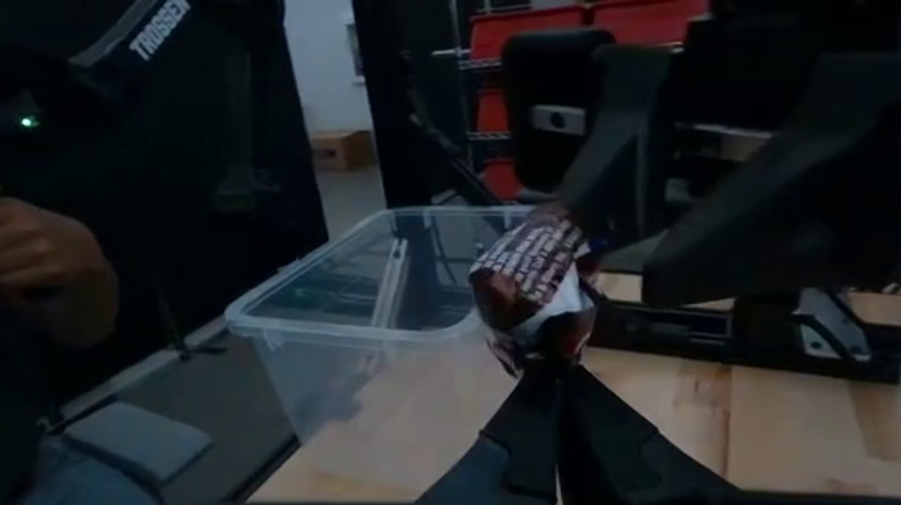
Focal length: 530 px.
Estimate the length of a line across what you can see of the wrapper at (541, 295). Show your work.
Actual span ≈ 3.1 cm
Edge pixels: (520, 225), (561, 361)
Span in the image = sqrt((561 - 520)^2 + (361 - 225)^2) = 142 px
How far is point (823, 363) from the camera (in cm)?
46.9
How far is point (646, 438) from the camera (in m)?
0.07
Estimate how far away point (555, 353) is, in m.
0.10
